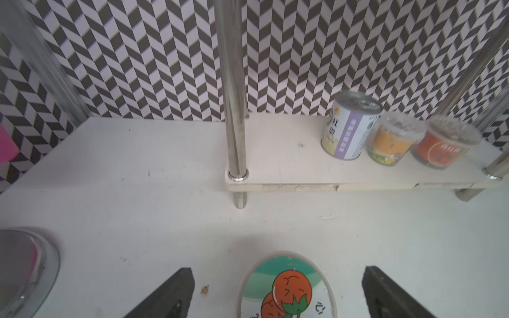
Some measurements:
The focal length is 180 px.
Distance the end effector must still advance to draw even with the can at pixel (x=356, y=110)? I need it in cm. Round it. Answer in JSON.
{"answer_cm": 21}
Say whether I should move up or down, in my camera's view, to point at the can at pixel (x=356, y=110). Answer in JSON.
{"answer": "up"}
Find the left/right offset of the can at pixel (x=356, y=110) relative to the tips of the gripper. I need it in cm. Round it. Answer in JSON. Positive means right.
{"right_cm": 13}
